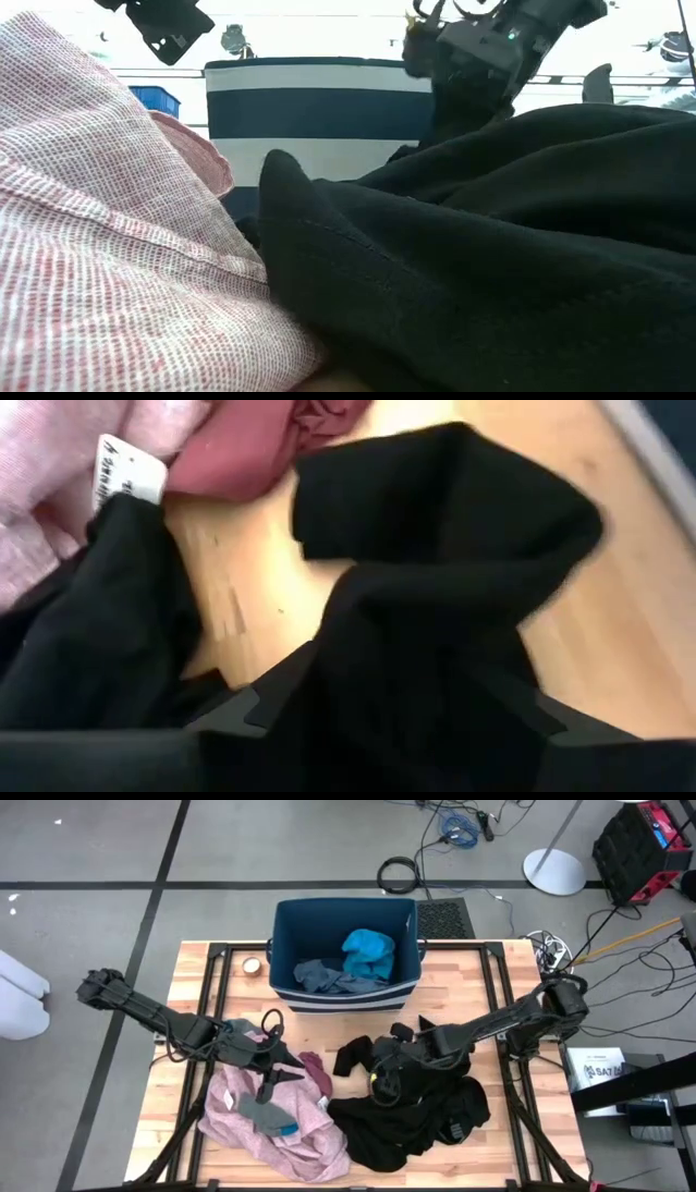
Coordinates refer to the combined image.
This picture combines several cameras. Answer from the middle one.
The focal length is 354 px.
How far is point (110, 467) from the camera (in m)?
0.191
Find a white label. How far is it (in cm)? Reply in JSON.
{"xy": [126, 472], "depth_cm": 19.4}
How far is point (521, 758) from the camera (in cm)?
6.6
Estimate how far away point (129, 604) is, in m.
0.157
